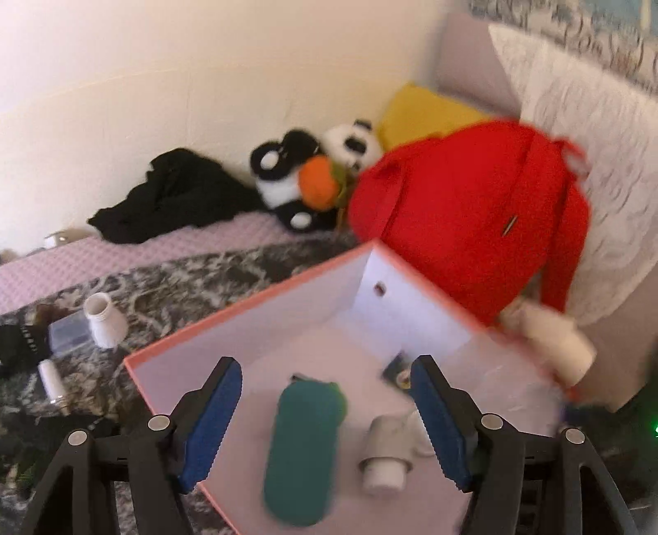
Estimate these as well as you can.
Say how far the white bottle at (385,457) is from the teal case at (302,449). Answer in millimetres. 88 mm.
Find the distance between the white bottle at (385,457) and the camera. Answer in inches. 9.6 in.
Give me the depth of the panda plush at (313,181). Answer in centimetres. 50.6 cm.
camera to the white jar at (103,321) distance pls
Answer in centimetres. 27.9 cm.
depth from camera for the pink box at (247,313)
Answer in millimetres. 272 mm.
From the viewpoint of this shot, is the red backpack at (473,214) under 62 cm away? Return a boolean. True
